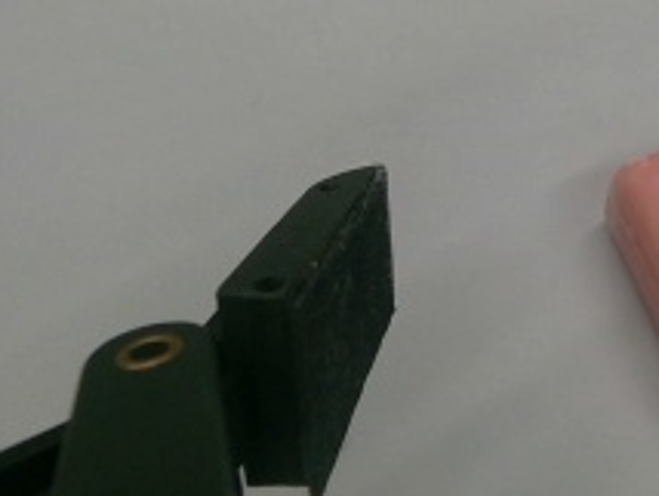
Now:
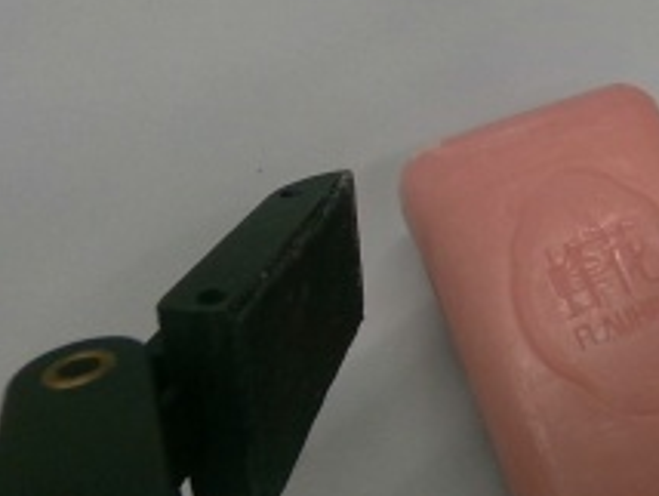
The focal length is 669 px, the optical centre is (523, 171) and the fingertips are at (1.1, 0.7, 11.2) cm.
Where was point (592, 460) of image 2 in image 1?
out of view
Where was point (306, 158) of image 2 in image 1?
[521, 170]
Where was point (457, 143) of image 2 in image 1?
[658, 157]
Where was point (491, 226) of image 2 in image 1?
out of view
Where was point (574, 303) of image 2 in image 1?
out of view
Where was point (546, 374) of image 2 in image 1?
out of view
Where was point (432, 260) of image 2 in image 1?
[645, 229]
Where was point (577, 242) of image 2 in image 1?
out of view
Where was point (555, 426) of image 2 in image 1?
out of view
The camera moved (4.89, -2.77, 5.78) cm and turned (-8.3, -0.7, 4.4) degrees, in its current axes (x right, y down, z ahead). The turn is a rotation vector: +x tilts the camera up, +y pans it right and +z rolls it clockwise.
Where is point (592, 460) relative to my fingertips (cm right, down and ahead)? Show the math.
In image 1: out of view, so can't triangulate
Depth ≈ 9.6 cm
Right of the camera = (x − centre x) × depth ÷ focal length = (592 − 523) × 9.6 ÷ 669 = 1.0 cm
Down from the camera = (y − centre y) × depth ÷ focal length = (460 − 171) × 9.6 ÷ 669 = 4.1 cm
From the fingertips = (right, down, depth) − fingertips = (1.0, 4.1, 9.6) − (1.1, 0.7, 11.2) = (-0.1, 3.4, -1.6) cm
Between the fingers? no
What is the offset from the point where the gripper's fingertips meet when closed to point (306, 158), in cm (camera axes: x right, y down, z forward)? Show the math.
In image 1: (521, 170)
Lens distortion: small
Corrected for the turn = (521, 170) rotated by (8.3, 0.7, -4.4) degrees = (525, 72)
Parallax in x = 525 − 306 = 219 px
Pixels from centre = 525 − 523 = 2 px
Depth = (focal length × move right − pixels from centre × move ahead) ÷ parallax = (669 × 4.89 − 2 × 5.78) ÷ 219 = (3271.41 − 11.56) ÷ 219 = 3259.85 ÷ 219 = 14.9 cm
Right of the camera = (x − centre x) × depth ÷ focal length = (306 − 523) × 14.9 ÷ 669 = -4.8 cm
Down from the camera = (y − centre y) × depth ÷ focal length = (158 − 171) × 14.9 ÷ 669 = -0.3 cm
From the fingertips = (right, down, depth) − fingertips = (-4.8, -0.3, 14.9) − (1.1, 0.7, 11.2) = (-5.9, -1.0, 3.7) cm
Between the fingers? no
